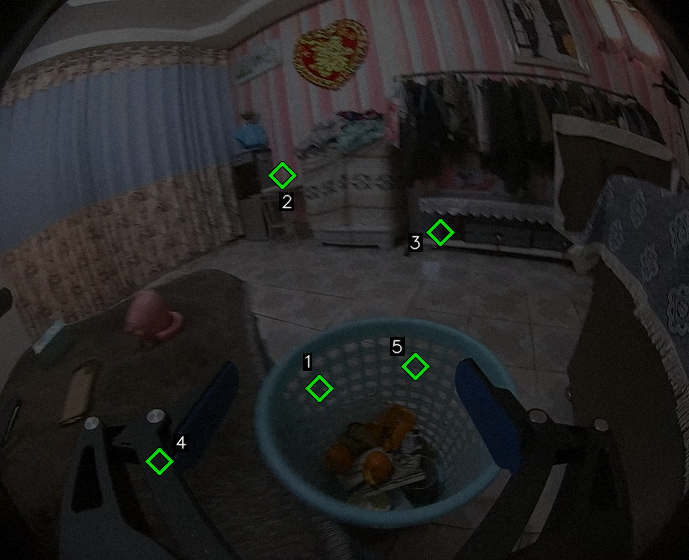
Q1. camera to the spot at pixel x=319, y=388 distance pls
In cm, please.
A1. Maybe 32.4 cm.

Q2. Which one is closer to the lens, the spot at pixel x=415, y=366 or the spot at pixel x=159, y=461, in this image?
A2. Closer: the spot at pixel x=159, y=461

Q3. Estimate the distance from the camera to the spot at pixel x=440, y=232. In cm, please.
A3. I'd say 187.0 cm.

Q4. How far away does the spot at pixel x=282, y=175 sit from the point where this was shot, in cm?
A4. Somewhere near 274.2 cm.

